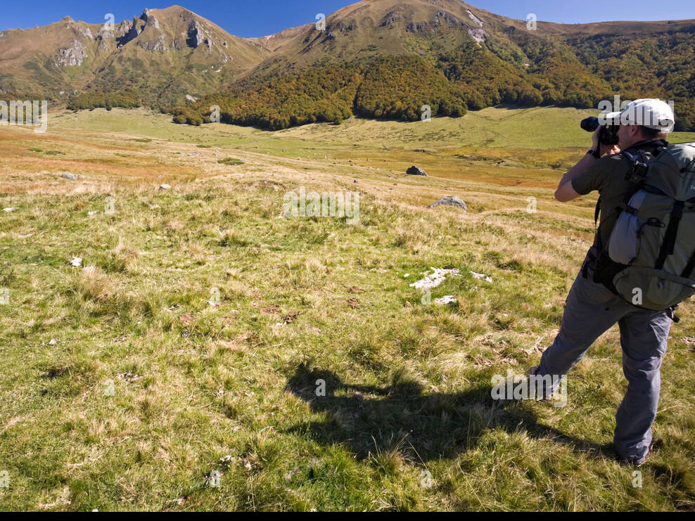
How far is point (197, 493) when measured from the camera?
3900 millimetres

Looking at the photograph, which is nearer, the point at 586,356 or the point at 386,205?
the point at 586,356

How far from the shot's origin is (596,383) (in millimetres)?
6498

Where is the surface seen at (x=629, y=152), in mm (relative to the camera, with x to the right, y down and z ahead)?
(3357, -1316, 4340)

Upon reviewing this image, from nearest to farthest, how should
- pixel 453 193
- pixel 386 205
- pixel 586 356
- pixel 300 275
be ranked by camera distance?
pixel 586 356
pixel 300 275
pixel 386 205
pixel 453 193

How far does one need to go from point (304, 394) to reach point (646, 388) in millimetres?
4531

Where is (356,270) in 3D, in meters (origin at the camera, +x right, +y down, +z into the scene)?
(0.20, 0.27, 10.87)

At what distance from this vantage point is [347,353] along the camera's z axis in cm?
682

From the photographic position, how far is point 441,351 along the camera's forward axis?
704 cm

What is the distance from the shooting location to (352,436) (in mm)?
4935

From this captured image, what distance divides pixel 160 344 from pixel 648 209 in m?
7.62

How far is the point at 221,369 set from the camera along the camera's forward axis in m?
5.88

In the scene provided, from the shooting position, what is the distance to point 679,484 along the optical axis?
15.1 feet

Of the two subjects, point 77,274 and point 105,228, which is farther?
point 105,228

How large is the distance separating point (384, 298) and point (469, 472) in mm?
4968

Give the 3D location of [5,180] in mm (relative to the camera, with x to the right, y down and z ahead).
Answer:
(-23743, -5550, 21535)

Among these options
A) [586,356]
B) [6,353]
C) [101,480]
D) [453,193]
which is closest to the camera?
[101,480]

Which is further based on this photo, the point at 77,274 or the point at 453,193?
the point at 453,193

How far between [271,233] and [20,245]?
821 cm

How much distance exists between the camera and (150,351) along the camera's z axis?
6.21 metres

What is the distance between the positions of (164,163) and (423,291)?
4893 centimetres

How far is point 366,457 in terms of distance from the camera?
4.63 metres

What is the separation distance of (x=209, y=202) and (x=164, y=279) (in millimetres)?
8827
